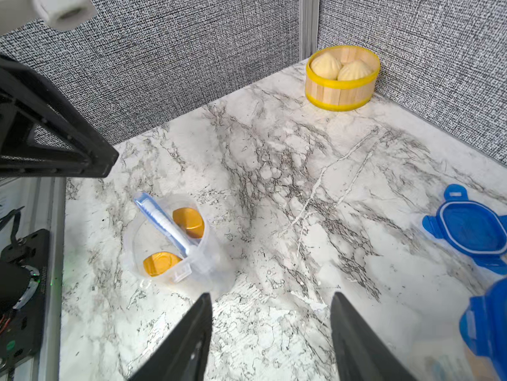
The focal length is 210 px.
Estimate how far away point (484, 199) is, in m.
0.338
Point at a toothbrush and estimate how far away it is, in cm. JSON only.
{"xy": [145, 203], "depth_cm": 20.0}
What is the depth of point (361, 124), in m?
0.469
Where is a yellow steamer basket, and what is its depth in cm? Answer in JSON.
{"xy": [336, 96], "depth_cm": 47.4}
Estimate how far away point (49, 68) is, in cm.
43.2
